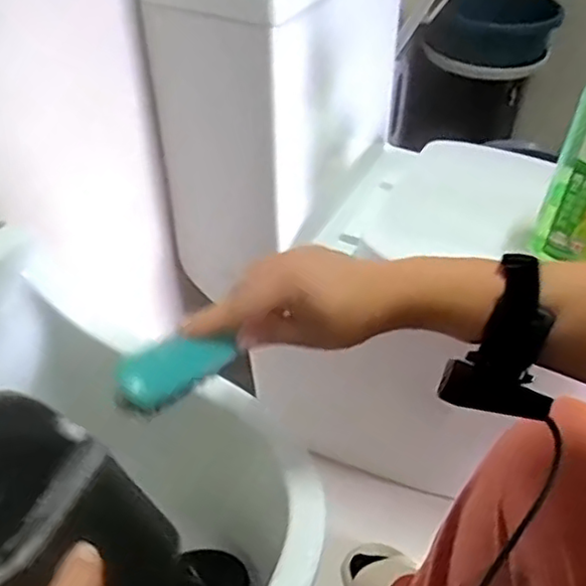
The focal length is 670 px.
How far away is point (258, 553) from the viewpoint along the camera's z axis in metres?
0.662

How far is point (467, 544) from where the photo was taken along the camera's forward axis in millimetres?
630

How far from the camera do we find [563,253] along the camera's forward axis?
0.768 m

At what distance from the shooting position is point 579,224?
738 millimetres

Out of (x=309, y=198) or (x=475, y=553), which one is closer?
(x=475, y=553)

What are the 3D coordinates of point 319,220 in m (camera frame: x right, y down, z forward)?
(0.041, -0.109, 1.022)

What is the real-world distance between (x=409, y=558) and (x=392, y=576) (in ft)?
0.129

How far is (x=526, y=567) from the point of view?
0.519 meters

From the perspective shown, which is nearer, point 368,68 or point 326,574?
point 326,574

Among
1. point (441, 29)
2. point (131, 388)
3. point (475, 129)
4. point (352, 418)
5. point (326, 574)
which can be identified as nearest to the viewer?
point (131, 388)

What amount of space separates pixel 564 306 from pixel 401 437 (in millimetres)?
656

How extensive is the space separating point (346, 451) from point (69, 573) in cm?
81.1

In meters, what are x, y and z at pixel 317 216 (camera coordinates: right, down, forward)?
(0.038, -0.113, 1.020)

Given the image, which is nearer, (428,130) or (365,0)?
(365,0)

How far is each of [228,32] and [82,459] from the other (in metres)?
0.487

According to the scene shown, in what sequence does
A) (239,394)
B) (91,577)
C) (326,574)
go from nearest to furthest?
1. (91,577)
2. (239,394)
3. (326,574)

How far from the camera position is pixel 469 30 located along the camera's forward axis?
1.546 metres

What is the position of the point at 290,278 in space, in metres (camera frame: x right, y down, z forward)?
(-0.001, -0.009, 0.438)

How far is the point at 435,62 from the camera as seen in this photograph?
1.649m

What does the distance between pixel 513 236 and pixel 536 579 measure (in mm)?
451

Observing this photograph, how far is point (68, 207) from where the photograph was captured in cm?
93.2

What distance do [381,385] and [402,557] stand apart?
9.74 inches

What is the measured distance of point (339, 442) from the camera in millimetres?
1085
